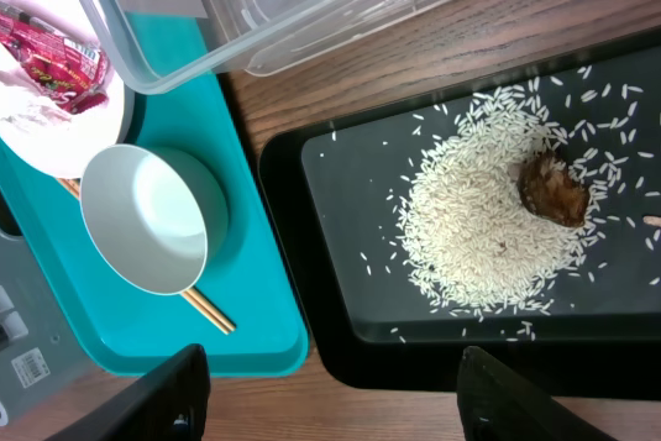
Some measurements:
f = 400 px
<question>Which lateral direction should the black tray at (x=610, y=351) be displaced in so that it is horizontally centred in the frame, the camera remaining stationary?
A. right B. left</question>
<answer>B</answer>
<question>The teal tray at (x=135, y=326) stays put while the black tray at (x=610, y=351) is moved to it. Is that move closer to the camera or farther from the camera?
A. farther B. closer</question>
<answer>A</answer>
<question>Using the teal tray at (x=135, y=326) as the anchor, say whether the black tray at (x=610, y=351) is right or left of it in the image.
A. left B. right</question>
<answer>B</answer>
